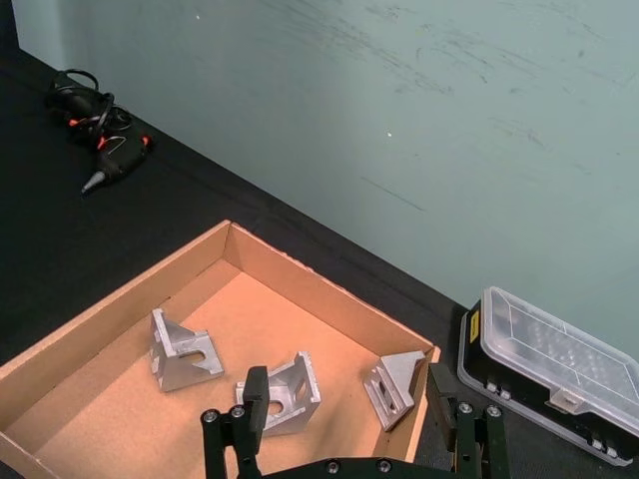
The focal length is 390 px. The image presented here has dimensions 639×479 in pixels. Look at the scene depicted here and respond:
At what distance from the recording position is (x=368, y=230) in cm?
74.1

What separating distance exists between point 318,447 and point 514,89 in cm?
52.7

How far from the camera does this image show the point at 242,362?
0.274m

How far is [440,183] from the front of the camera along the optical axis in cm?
64.3

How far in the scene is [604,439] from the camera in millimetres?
313

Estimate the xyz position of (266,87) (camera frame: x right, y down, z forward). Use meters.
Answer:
(-0.094, -0.273, 0.698)

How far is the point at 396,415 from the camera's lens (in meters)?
0.261

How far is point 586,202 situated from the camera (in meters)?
0.564

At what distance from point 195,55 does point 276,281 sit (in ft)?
1.909

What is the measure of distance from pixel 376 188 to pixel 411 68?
0.201 meters

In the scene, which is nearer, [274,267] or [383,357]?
[383,357]

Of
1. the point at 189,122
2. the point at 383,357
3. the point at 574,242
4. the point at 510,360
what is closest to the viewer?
the point at 383,357

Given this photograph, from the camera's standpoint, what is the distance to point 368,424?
0.272 metres

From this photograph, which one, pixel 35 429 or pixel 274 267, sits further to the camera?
pixel 274 267

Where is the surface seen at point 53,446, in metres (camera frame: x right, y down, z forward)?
(-0.136, 0.106, 0.200)

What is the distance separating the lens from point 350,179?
27.89 inches

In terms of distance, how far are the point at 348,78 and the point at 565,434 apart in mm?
545
